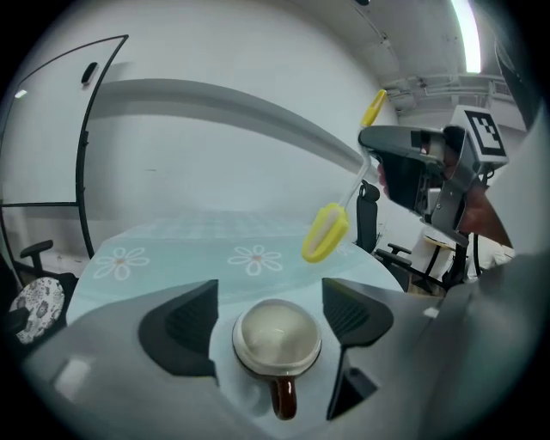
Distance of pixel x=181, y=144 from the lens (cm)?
The depth is 65.0 cm.
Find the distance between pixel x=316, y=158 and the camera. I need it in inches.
46.6 in.
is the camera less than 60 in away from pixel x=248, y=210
yes
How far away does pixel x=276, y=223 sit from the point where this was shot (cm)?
Roughly 76.9 cm from the viewpoint.
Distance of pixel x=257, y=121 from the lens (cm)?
Depth: 84.1 cm.
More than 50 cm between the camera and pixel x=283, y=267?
no
